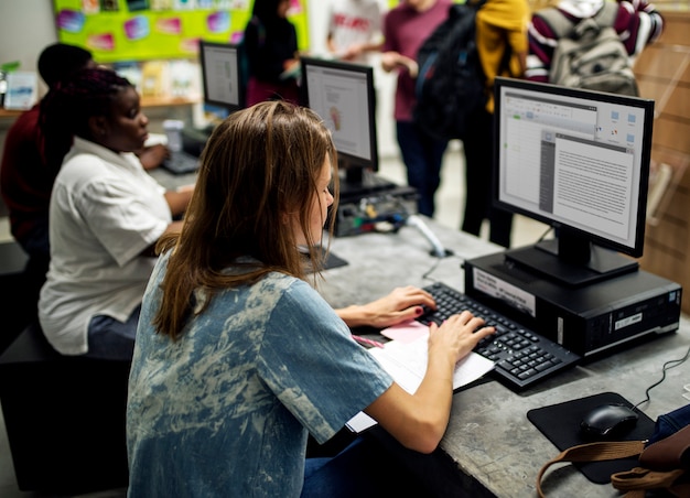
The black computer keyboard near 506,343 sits 6.5 feet from the camera.
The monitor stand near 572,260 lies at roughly 7.0 feet from the camera.
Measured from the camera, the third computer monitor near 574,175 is 6.6 feet away.
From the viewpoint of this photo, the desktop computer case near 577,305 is 6.4 feet away.
